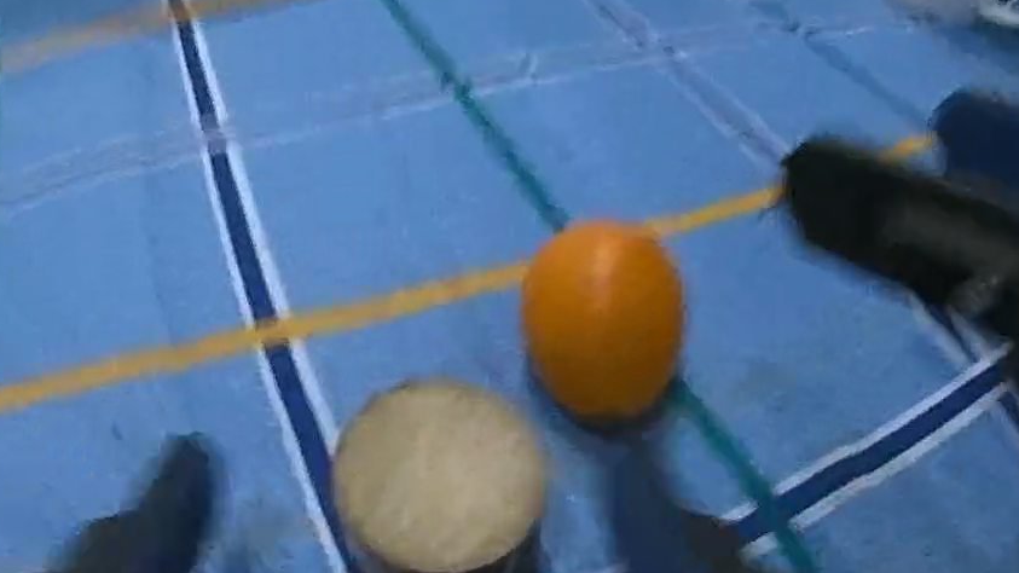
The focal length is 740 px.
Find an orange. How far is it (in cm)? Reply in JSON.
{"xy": [600, 288], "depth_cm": 13.9}
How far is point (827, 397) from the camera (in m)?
0.146
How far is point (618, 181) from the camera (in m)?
0.197
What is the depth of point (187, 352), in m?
0.163
